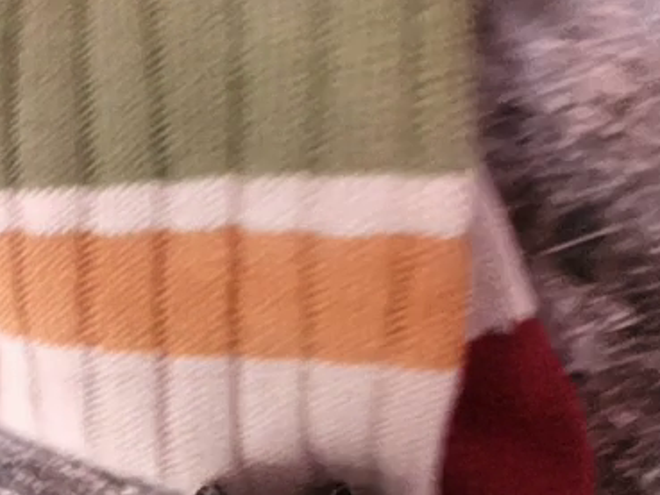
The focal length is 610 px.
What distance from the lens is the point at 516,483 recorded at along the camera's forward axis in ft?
0.247

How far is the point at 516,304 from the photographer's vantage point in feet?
0.246

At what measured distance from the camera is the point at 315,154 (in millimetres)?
67

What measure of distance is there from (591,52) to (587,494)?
0.057m

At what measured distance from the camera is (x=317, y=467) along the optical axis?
78 mm

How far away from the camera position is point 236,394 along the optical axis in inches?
3.07

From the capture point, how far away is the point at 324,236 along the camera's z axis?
0.069 m

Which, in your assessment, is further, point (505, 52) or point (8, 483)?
point (8, 483)

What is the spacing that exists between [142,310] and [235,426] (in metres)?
0.020

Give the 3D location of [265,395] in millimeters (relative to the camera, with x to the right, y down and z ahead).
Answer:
(-8, 19, 77)

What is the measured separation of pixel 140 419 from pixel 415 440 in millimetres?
39

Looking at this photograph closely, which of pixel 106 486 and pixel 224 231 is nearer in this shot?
pixel 224 231

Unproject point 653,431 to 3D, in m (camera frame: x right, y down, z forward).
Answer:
(0.047, 0.025, 0.076)

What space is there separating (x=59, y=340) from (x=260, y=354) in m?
0.031

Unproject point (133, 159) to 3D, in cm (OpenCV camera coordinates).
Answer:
(-2.5, -1.1, 7.4)

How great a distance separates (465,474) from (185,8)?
69mm

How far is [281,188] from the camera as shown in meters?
0.069

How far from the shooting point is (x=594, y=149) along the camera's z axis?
0.071 metres

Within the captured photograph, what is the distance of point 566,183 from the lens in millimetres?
73
